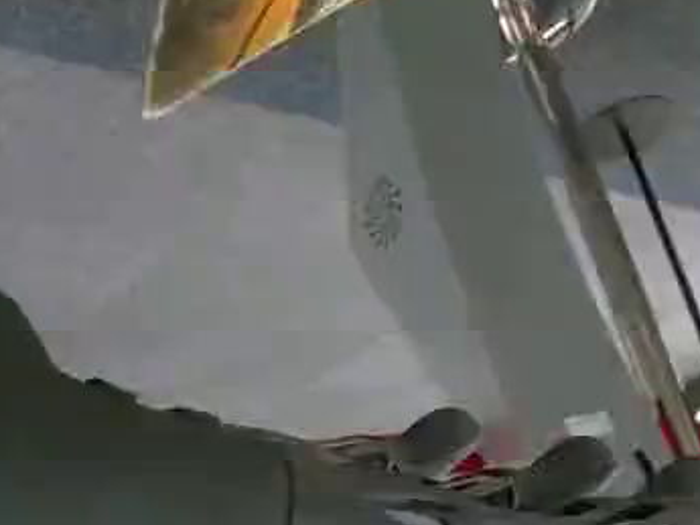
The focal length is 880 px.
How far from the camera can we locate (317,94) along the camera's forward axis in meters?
1.72

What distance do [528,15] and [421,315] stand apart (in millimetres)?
756

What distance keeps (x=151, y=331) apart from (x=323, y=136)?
35.63 inches

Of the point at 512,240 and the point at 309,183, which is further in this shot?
the point at 309,183

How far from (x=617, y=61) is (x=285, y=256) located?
0.95 meters

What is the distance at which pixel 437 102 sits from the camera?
109.7cm

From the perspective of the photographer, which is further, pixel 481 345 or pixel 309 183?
pixel 309 183

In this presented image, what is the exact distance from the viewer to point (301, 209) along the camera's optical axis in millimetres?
2101

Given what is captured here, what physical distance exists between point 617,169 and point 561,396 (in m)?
1.49

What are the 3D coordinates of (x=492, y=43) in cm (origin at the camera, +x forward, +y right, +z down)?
(118.8, 19.4, -29.9)

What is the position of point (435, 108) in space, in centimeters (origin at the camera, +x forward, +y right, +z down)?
(109.3, 10.8, -19.1)

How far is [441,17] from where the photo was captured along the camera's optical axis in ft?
3.82

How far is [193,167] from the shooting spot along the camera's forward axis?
185.5 cm

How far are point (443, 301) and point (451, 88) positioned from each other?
0.29 meters

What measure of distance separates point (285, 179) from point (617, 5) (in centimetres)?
79.0

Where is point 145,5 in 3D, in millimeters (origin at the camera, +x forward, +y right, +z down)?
(1435, -299, -392)

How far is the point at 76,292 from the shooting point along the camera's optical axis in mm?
2203

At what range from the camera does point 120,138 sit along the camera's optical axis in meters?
1.72

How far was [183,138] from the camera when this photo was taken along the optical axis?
1.76 m

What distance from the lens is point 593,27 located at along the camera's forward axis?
68.06 inches
